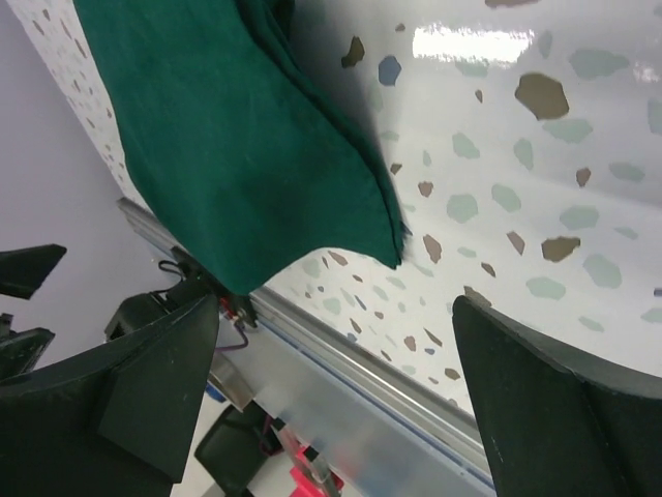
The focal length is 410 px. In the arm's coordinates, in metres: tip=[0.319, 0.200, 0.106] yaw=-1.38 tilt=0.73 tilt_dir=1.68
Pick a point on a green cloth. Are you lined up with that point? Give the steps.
Green cloth: pixel (244, 161)
Where the gripper would land, going straight down: (469, 182)
Error right in the picture ≈ -0.104 m
Error up in the picture ≈ -0.006 m (as if seen from straight overhead; perspective puts the point's pixel above the landing spot)
Picture right, in the arm's axes = (cos(yaw), sin(yaw)) = (cos(-1.38), sin(-1.38)) = (0.190, -0.982)
Picture up, in the arm's axes = (-sin(yaw), cos(yaw)) = (0.982, 0.190)
Move = error right · picture right + error up · picture up = -0.104 · (0.190, -0.982) + (-0.006) · (0.982, 0.190) = (-0.026, 0.101) m
Target = tip + move = (0.319, 0.200) + (-0.026, 0.101) = (0.293, 0.301) m
Distance to move = √((-0.026)² + 0.101²) = 0.104 m
Lined up (within 0.02 m)? 0.104 ≥ 0.02, so no
